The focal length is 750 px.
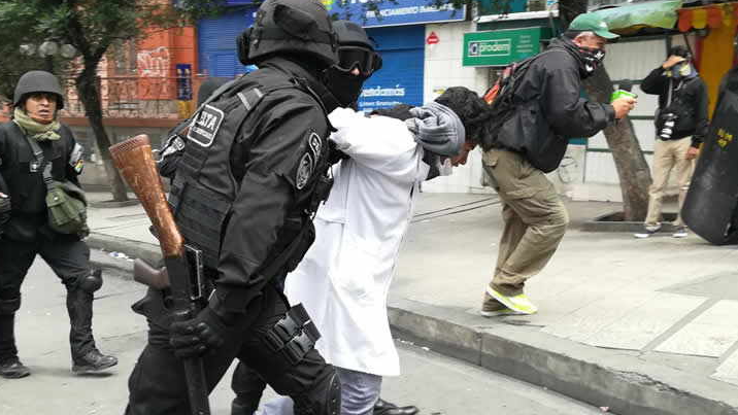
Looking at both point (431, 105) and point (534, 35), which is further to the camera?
point (534, 35)

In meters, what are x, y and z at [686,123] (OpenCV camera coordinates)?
(3.17, -0.84, 7.44)

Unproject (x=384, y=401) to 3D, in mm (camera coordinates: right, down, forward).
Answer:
(83, 1007, 3893)

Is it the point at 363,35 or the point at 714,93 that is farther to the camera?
the point at 714,93

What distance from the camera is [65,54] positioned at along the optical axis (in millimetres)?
11343

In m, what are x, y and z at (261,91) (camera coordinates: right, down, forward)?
(-0.33, -0.36, 2.31)

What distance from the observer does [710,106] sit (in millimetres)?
9540

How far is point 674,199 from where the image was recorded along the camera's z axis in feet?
30.8

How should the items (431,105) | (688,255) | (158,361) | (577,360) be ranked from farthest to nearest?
(688,255)
(577,360)
(431,105)
(158,361)

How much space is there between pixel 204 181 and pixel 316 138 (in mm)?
368

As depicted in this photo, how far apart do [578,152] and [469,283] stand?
5.72m

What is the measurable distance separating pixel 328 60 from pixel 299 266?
1008mm

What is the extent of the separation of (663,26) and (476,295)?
4602 millimetres

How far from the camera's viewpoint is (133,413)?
234cm

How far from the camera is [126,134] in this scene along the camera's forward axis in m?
15.4

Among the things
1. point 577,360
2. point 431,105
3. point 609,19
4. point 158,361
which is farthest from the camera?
point 609,19

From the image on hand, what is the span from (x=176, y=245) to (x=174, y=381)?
1.38ft

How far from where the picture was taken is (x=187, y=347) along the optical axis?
6.99 feet

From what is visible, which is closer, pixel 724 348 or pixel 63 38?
pixel 724 348

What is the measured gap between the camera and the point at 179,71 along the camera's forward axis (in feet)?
52.9

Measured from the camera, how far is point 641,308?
4.96 metres

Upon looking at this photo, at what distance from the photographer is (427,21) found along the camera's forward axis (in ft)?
40.8

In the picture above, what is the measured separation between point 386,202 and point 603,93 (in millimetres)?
6169
